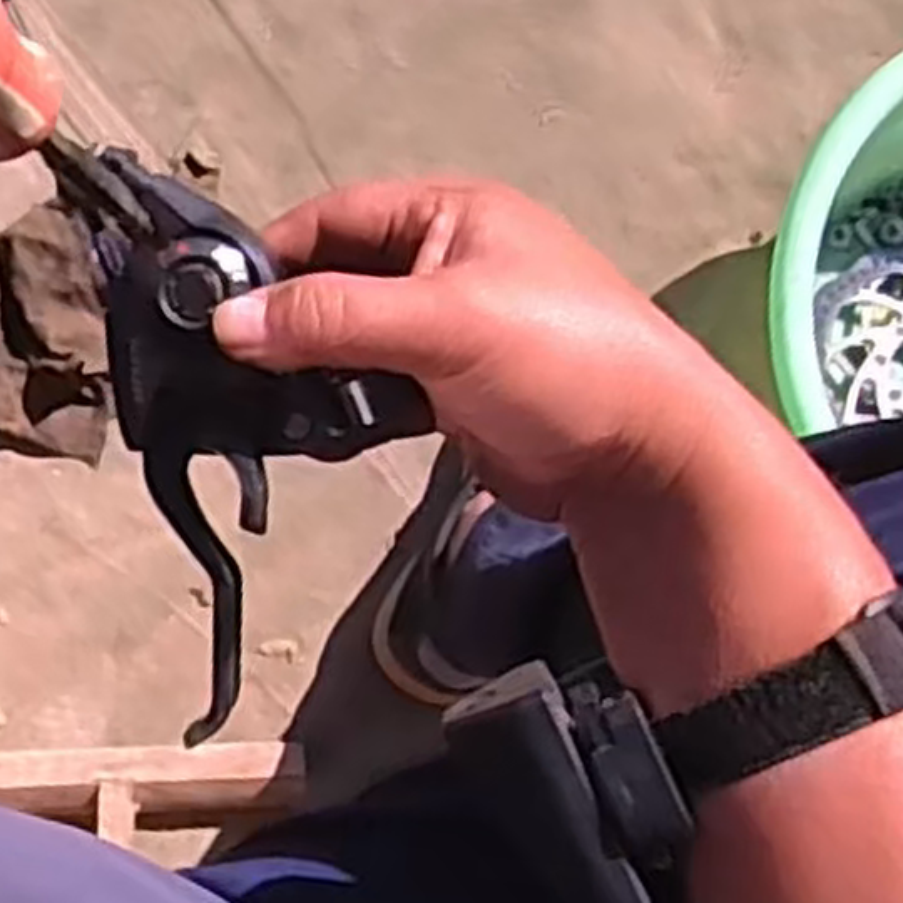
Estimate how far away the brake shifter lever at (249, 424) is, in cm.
35.7
